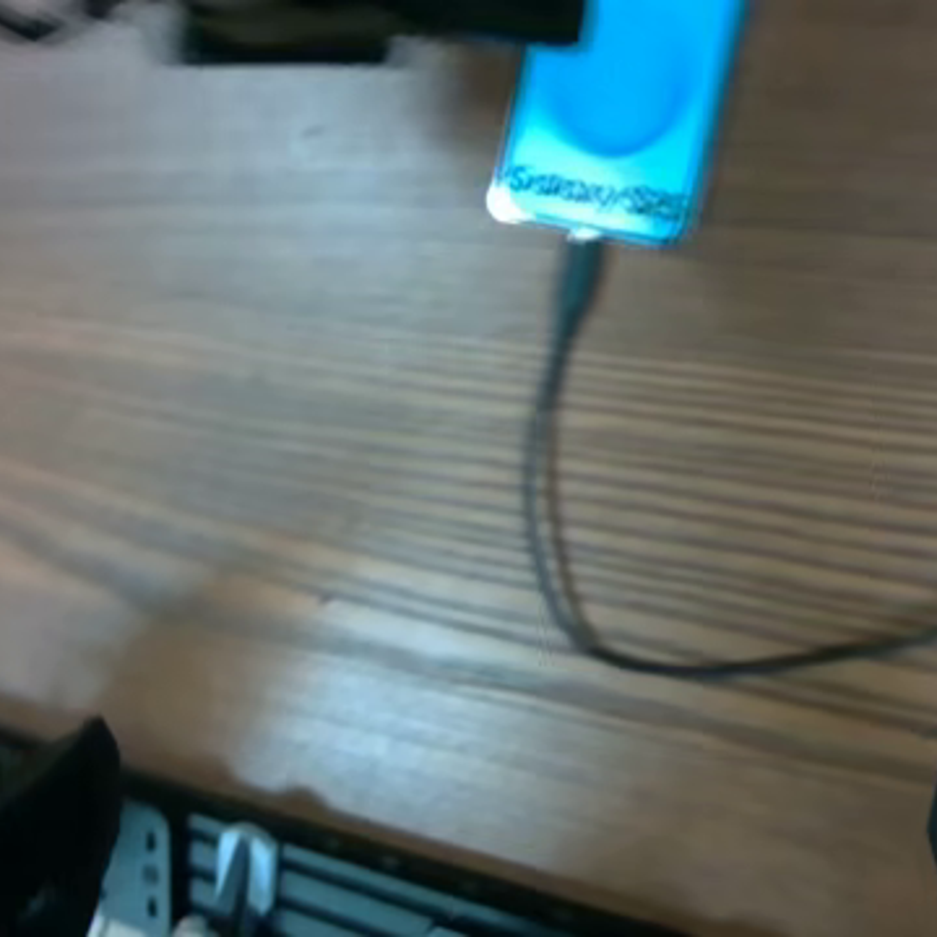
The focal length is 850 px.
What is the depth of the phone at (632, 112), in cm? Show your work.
True size ~ 7.0 cm
Opposite edges: (519, 85), (714, 132)
Size in pixels = sqrt((714 - 519)**2 + (132 - 85)**2) = 201 px
Depth = focal length * true size / size in pixels = 850 * 7.0 / 201 = 29.6 cm
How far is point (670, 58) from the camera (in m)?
0.277
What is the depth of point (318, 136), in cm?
33.2
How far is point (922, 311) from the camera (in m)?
0.270
